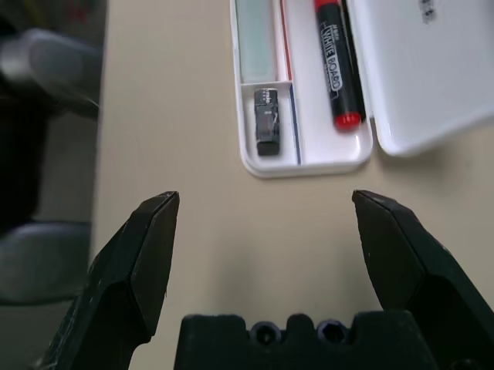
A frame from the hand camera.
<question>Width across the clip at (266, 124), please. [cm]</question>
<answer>1.6 centimeters.</answer>
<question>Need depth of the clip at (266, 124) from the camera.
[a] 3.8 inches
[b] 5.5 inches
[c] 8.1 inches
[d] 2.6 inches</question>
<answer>[c]</answer>
